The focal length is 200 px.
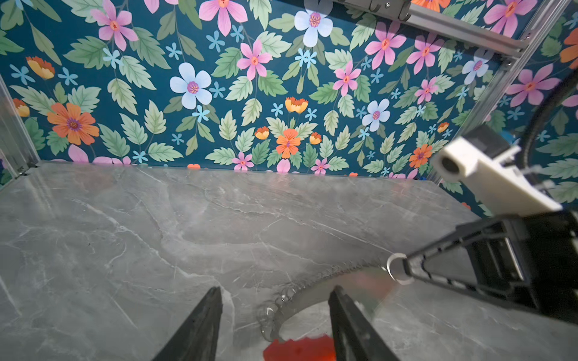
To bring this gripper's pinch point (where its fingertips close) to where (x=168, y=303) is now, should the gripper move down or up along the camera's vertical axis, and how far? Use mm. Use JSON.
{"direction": "down", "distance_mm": 100}

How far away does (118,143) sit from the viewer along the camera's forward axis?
0.482 m

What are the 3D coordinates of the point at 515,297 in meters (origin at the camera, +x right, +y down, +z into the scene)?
(0.172, 0.077, 0.145)

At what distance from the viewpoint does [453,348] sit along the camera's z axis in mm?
291

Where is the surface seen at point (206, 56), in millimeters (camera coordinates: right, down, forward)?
(-150, -254, 433)

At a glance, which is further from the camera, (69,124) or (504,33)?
(504,33)

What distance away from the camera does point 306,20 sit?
43.5 cm

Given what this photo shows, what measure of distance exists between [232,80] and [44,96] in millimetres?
376

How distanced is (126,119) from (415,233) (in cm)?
71.6

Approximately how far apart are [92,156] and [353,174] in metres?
0.733

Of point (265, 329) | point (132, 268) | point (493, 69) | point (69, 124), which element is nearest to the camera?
point (265, 329)

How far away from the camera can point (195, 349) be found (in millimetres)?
62

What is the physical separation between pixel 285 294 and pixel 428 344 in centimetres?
21.5

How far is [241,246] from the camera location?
363 mm

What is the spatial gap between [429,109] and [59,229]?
917 millimetres

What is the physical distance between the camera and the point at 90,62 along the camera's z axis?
15.51 inches

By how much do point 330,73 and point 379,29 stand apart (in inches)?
5.38

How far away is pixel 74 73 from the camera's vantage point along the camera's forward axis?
0.398m

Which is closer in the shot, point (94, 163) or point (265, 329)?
point (265, 329)

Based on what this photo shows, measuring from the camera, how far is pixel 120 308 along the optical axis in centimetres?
25.5

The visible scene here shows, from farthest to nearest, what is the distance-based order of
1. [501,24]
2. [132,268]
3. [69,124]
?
1. [501,24]
2. [69,124]
3. [132,268]

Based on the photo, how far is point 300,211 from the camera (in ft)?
1.525

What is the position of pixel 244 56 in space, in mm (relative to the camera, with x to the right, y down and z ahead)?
(-73, -263, 448)

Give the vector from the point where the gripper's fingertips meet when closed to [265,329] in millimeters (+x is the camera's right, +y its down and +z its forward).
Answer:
(-15, 130, 172)

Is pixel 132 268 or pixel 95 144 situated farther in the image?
pixel 95 144

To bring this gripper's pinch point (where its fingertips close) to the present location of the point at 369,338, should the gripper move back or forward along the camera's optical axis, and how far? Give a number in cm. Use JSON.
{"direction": "back", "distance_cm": 3.0}

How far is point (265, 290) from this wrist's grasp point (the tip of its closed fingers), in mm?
238
